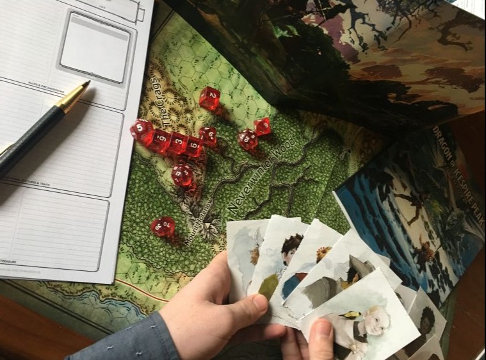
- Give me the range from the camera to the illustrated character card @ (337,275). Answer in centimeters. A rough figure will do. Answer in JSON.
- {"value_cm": 48}
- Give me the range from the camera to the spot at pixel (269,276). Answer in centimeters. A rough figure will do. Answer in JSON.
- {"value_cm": 47}
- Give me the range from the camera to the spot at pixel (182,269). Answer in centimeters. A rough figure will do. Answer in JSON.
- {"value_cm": 46}
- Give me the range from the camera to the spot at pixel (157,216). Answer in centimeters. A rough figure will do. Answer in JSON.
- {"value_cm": 46}
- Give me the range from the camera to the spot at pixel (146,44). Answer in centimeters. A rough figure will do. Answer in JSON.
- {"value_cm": 49}
